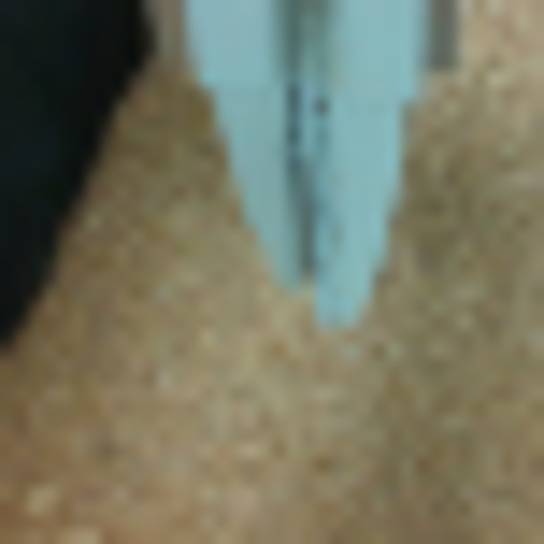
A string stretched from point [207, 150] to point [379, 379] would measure 0.07 m.
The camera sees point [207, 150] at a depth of 0.35 m.
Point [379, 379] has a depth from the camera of 0.31 m.
